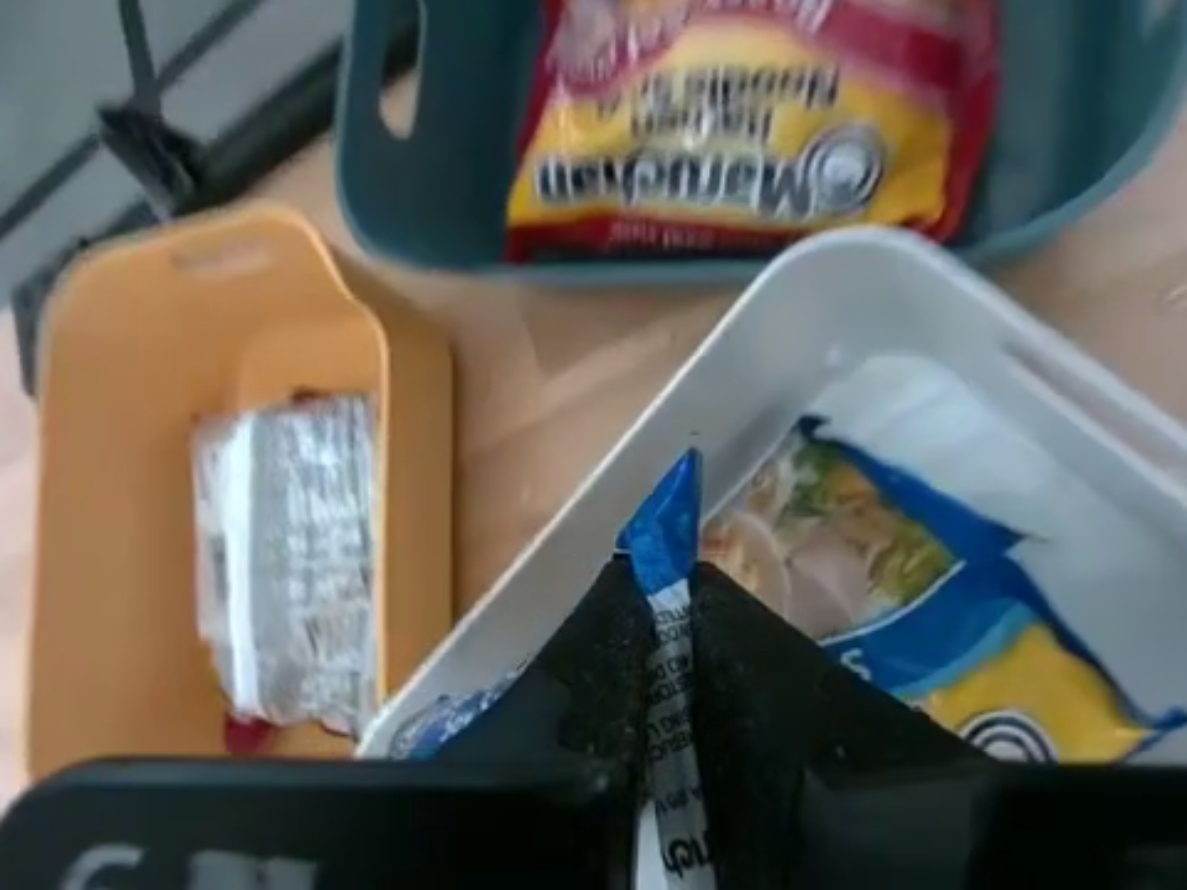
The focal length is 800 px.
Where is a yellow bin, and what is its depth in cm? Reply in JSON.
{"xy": [129, 394], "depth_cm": 34.1}
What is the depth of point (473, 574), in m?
0.30
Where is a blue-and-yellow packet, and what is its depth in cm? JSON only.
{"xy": [921, 616], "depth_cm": 20.2}
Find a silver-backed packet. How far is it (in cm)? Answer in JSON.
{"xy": [290, 557], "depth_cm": 30.6}
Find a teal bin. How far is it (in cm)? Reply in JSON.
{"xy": [401, 171], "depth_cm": 26.0}
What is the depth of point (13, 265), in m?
1.77
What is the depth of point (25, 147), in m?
1.79
